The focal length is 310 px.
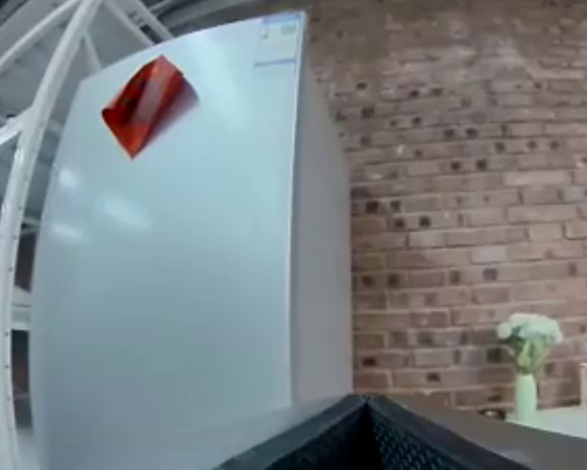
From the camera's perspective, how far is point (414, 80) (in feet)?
3.281

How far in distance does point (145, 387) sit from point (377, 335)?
659 mm

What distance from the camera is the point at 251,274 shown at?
0.375 metres

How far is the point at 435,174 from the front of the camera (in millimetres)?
908

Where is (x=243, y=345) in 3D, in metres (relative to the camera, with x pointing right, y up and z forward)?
(-0.060, -0.127, 0.359)

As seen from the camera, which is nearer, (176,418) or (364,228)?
(176,418)

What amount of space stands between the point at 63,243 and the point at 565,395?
4.055 ft

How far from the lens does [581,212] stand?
0.712m

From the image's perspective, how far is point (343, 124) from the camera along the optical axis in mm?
1058

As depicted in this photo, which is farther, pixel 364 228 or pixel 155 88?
pixel 364 228

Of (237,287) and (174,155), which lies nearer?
(237,287)

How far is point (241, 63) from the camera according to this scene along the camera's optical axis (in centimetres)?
45.8

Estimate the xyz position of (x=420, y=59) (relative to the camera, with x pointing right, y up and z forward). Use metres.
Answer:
(0.443, 0.652, 1.010)

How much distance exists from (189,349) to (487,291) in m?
0.789

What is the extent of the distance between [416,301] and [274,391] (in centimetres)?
63.8

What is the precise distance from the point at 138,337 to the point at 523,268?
3.059 ft

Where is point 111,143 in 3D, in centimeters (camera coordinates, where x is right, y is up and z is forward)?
(-31.1, 15.3, 51.1)

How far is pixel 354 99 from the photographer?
1066 mm

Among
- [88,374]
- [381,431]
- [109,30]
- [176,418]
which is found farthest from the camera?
[109,30]

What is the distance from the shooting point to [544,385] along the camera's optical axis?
662 mm

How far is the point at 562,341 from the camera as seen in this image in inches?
26.27

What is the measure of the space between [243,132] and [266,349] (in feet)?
0.920

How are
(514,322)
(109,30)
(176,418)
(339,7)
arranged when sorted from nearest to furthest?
(176,418)
(514,322)
(109,30)
(339,7)
